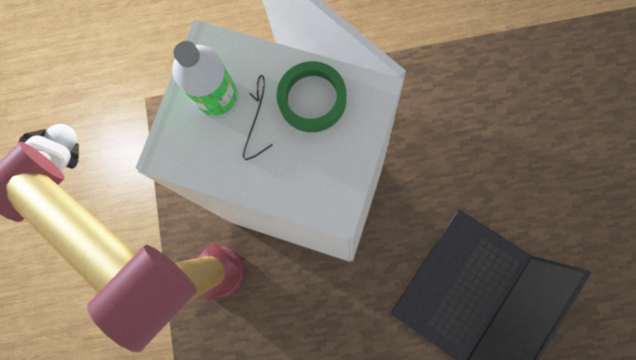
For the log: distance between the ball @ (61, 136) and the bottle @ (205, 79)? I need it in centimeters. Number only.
65
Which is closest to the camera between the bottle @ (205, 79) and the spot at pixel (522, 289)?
bottle @ (205, 79)
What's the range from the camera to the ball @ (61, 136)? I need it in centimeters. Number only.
120
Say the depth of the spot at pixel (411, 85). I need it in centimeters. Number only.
150
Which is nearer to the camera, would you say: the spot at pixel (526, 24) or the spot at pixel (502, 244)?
spot at pixel (502, 244)
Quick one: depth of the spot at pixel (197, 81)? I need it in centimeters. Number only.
71
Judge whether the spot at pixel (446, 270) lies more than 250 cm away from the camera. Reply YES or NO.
NO
